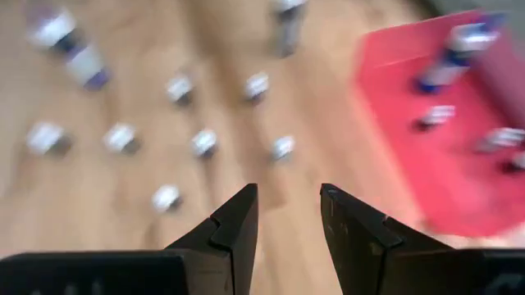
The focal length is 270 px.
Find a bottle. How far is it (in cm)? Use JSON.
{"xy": [472, 36], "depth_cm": 28.6}
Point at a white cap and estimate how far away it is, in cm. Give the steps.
Position in the image: (166, 196)
Edges: (158, 190), (172, 204)
Apparent span = √((172 − 158)² + (204 − 190)²) = 20 px
Real span ≈ 2.1 cm
Distance = focal length × real span / apparent span = 270 × 2.1 / 20 = 28.4 cm
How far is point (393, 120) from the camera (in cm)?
35.4
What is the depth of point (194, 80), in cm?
36.9
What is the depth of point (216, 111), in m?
0.35
